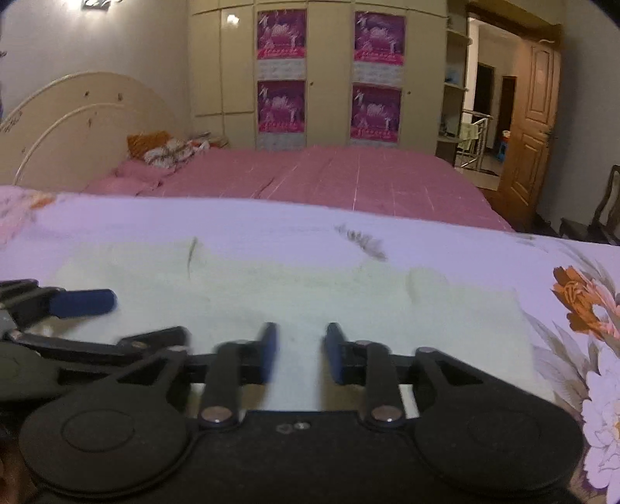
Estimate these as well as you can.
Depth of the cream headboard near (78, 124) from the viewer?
around 94.7 centimetres
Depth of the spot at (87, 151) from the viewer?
around 106.3 centimetres
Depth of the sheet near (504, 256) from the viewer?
around 24.0 centimetres
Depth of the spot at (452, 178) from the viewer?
around 125.6 centimetres
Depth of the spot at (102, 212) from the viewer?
around 30.0 centimetres
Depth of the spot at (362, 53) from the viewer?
around 167.4 centimetres
